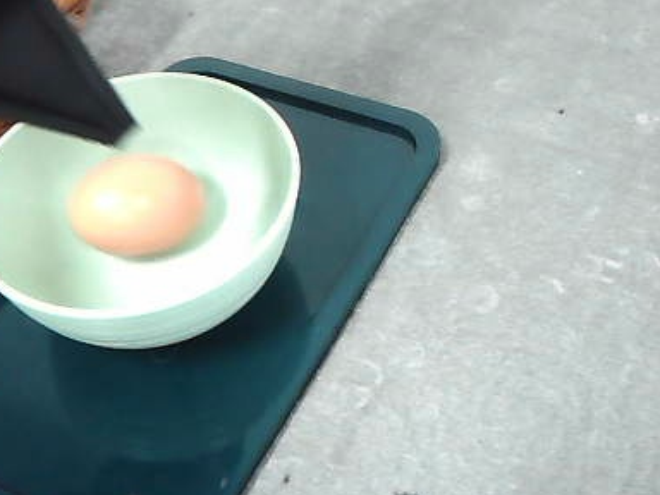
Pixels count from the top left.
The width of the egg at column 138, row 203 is 60 millimetres.
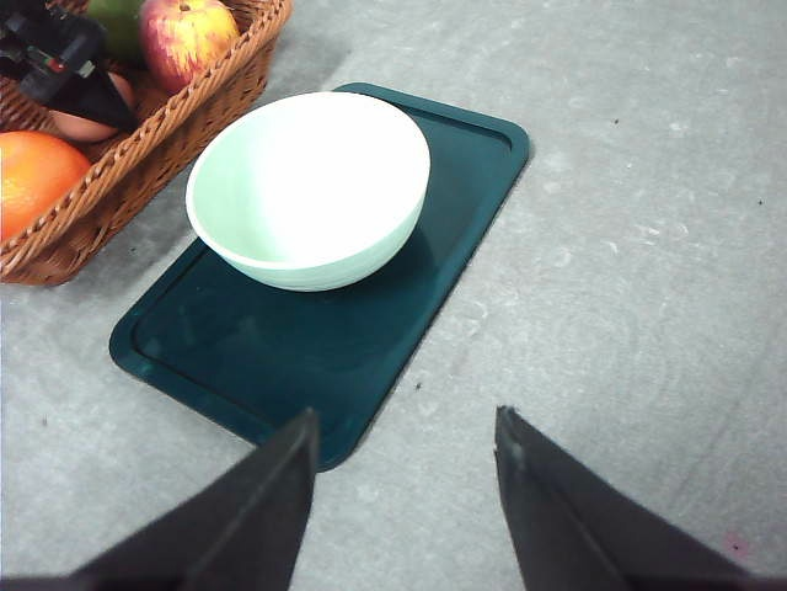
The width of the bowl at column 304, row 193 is 128 millimetres.
